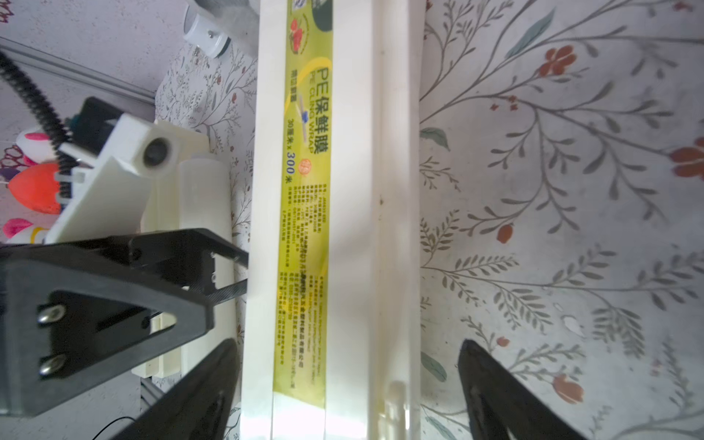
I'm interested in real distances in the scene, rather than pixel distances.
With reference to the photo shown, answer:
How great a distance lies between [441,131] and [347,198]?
97mm

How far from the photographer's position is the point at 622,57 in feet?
0.400

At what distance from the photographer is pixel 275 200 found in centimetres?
15.4

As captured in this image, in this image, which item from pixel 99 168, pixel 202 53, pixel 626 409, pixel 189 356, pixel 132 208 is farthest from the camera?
pixel 202 53

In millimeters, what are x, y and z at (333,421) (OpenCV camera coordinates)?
(-8, 94, 120)

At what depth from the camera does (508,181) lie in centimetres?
15.0

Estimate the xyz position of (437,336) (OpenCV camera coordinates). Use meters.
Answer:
(0.062, 0.079, 0.173)

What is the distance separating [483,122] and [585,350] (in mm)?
130

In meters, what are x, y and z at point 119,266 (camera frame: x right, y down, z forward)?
(-0.112, 0.023, 0.119)

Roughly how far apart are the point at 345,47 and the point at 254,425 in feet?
0.685

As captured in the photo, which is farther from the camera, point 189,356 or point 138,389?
point 138,389

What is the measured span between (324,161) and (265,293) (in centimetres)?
8.3

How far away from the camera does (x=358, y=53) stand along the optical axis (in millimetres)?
130

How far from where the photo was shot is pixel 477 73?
0.164 meters

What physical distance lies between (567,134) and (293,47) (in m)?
0.166

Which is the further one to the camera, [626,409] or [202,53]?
[202,53]

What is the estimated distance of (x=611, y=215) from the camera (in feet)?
0.400

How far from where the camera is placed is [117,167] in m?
0.149

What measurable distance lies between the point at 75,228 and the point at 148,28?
0.649m

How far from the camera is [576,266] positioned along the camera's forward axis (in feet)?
0.423

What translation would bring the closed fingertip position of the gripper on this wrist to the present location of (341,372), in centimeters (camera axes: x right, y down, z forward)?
(-0.4, 2.1, 2.5)

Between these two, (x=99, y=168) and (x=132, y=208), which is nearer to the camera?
(x=99, y=168)

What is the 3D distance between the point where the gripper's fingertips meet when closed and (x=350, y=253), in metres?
0.044

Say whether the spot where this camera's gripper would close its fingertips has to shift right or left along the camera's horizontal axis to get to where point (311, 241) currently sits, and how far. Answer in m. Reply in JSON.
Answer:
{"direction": "left", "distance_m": 0.021}

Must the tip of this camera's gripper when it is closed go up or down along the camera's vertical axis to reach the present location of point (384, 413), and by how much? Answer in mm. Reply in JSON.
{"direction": "down", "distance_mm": 37}

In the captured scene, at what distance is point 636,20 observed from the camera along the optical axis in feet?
0.392

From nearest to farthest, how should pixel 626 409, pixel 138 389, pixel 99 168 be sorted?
pixel 626 409 < pixel 99 168 < pixel 138 389
